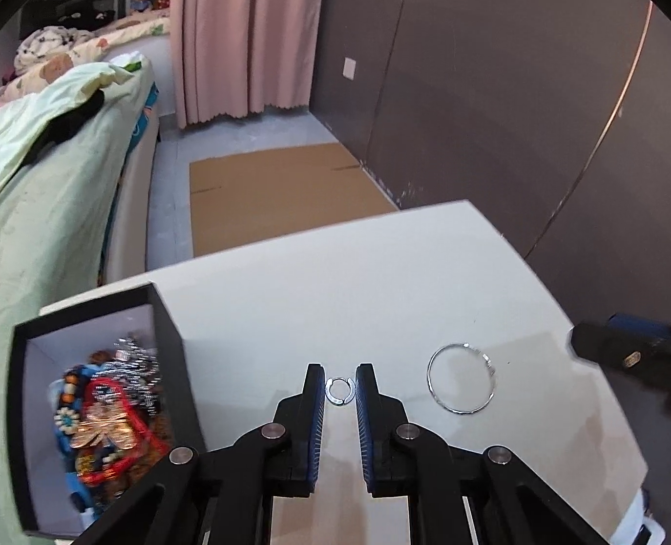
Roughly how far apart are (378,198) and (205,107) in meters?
0.984

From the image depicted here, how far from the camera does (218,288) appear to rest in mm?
202

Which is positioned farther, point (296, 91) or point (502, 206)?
point (296, 91)

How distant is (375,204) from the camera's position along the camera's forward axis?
1025mm

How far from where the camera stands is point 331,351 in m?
0.183

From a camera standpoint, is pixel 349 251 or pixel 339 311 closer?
pixel 339 311

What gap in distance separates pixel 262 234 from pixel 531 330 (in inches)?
30.75

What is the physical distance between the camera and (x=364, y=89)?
1.021 meters

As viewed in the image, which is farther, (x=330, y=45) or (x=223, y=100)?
(x=223, y=100)

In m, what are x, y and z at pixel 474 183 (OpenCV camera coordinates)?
(0.355, -0.233, 0.691)

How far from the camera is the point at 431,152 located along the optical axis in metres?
0.806

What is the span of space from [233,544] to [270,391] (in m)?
0.129

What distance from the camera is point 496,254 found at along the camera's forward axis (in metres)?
0.261

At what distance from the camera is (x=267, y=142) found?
1.254 metres

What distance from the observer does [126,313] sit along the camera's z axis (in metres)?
0.129

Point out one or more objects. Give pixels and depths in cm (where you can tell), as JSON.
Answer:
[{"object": "dark wall", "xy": [531, 103], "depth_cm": 46.3}, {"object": "black open box", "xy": [170, 347], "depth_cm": 13.0}, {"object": "green cover", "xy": [18, 210]}, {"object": "white table", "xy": [336, 288], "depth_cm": 21.5}, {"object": "small silver ring", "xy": [338, 389]}, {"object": "large thin silver bangle", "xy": [460, 377]}]

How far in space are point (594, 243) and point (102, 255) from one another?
2.965ft

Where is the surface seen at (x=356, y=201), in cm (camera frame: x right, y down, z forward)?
(7.1, -24.4, 102.1)
